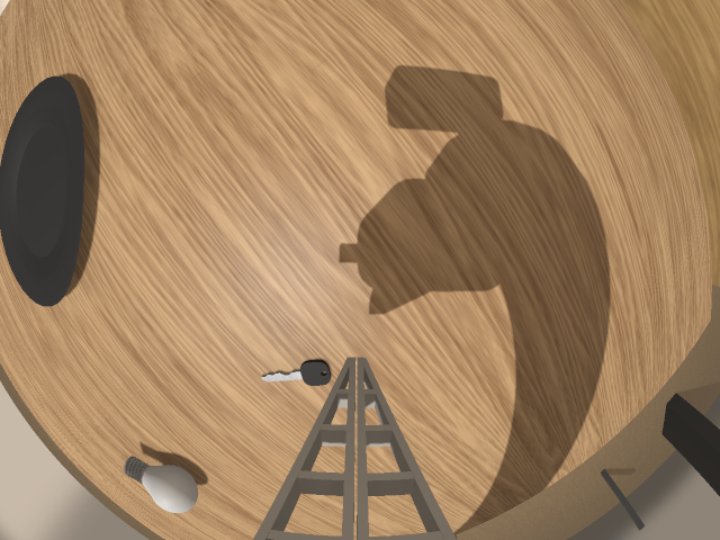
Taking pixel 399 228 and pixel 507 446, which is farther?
pixel 507 446

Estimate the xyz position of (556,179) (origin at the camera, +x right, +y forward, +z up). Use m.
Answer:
(0.126, 0.150, 0.058)

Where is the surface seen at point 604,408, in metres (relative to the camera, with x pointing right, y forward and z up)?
(0.257, 0.201, -0.146)

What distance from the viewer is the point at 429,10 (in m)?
0.12

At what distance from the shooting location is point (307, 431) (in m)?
0.20

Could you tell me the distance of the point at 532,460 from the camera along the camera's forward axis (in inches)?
8.40

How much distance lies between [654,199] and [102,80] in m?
0.46

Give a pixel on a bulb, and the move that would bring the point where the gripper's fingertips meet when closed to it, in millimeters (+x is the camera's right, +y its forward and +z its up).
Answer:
(164, 484), offset (-186, 46, -162)

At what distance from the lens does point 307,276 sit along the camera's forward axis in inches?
6.51

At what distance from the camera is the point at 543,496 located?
53.66 inches

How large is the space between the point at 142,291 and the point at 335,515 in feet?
0.95

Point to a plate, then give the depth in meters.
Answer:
(54, 194), 0.144 meters

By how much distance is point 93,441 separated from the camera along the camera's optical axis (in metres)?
0.23

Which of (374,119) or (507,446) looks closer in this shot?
(374,119)

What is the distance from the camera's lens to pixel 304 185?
0.15 m

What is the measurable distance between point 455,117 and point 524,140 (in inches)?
1.86

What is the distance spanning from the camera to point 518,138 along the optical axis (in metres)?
0.14

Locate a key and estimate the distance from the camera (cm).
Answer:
[305,374], 17.8 cm

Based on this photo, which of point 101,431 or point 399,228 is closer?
point 399,228

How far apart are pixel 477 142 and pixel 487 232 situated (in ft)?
0.17
